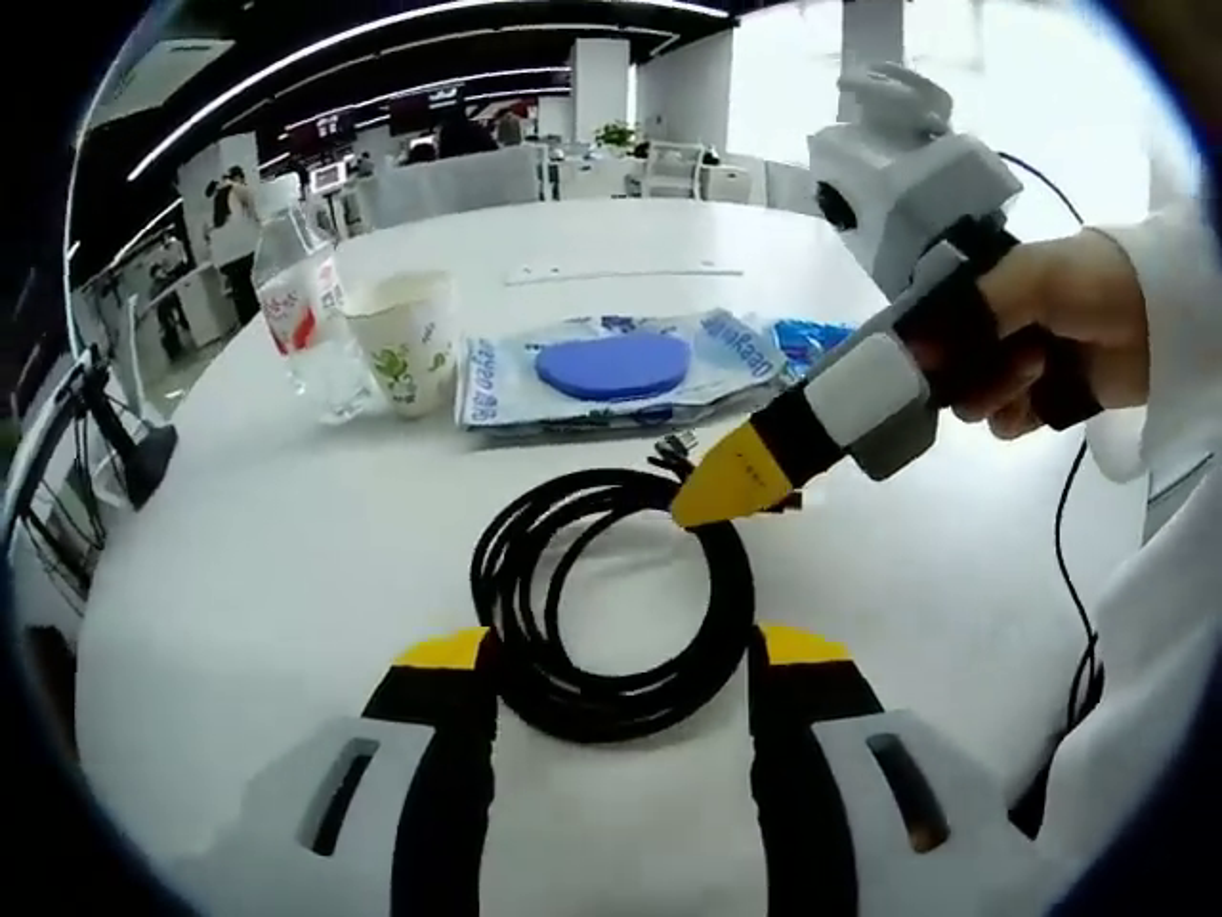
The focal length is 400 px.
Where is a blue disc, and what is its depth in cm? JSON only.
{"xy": [642, 363], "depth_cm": 26.6}
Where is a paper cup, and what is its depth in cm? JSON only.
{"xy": [401, 316], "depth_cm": 18.7}
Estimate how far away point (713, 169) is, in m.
2.527
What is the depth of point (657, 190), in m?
2.663
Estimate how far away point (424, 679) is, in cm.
7.6
